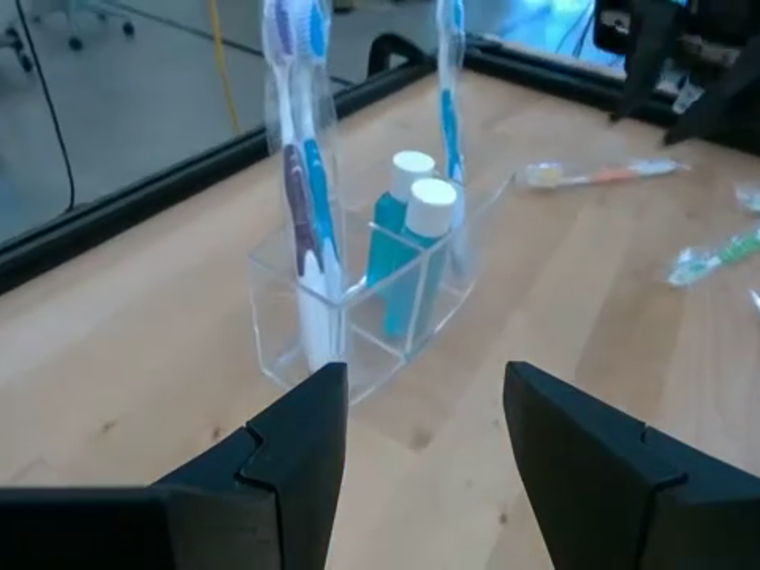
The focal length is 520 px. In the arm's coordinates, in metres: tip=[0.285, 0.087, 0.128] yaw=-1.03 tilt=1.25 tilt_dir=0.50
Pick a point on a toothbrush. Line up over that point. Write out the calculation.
Toothbrush: at (279, 45)
Where the gripper would land: below the image
Error right in the image ≈ -0.053 m
Error up in the image ≈ 0.160 m
Image right, in the arm's axes = (cos(yaw), sin(yaw)) = (cos(-1.03), sin(-1.03)) = (0.515, -0.857)
Image up, in the arm's axes = (-sin(yaw), cos(yaw)) = (0.857, 0.515)
Move = error right × image right + error up × image up = -0.053 × (0.515, -0.857) + 0.160 × (0.857, 0.515) = (0.110, 0.128) m
Goal = tip + move = (0.285, 0.087) + (0.110, 0.128) = (0.395, 0.215) m
Distance to move = √(0.110² + 0.128²) = 0.169 m
Lined up already (within 0.02 m)? 0.169 ≥ 0.02, so no
